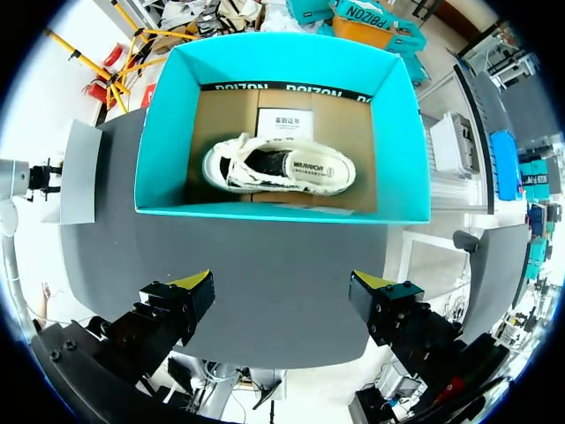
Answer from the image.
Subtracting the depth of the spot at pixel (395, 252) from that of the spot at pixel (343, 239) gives -28.5 inches.
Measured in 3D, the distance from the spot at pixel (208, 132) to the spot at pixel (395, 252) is 49.3 inches.
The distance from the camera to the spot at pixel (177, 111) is 10.4 inches.
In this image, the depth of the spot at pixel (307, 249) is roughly 13.7 inches.
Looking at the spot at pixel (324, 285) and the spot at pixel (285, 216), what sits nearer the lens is the spot at pixel (285, 216).
